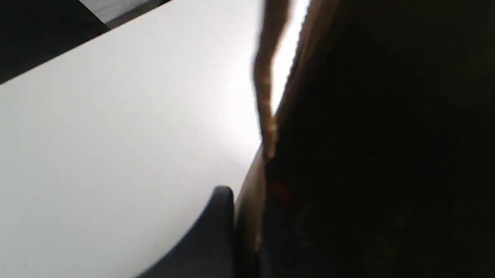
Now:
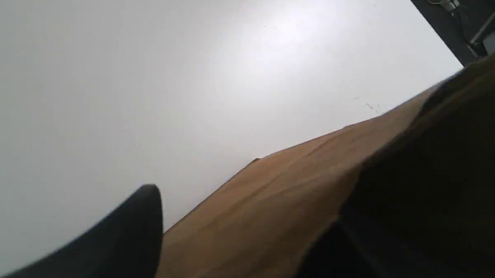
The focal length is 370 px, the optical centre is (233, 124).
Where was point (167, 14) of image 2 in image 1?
[187, 60]
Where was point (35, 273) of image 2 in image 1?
on the gripper
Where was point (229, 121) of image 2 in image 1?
[243, 146]
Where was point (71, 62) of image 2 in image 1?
[112, 107]
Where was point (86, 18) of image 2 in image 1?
[122, 71]
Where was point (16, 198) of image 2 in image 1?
[74, 218]
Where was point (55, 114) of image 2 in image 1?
[101, 150]
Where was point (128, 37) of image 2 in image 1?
[156, 83]
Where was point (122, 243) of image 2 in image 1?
on the gripper
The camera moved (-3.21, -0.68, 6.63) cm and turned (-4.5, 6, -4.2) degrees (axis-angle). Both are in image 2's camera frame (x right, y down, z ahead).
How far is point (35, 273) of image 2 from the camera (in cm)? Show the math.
Same point in image 1: it moves with the camera, so can't triangulate
Depth ≈ 6.7 cm
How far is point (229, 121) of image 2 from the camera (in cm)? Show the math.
Same point in image 1: (243, 146)
Lens distortion: small
Without the rotation = (243, 146) rotated by (4.5, -6, 4.2) degrees = (204, 116)
Disparity in x = 204 − 229 = -25 px
Pixels from centre = 204 − 233 = -29 px
Depth = (focal length × move right − pixels from centre × move ahead) / disparity = (370 × (-3.21) − (-29) × 6.63) / (-25) = (-1187.7 − (-192.27)) / (-25) = -995.43 / (-25) = 39.8 cm
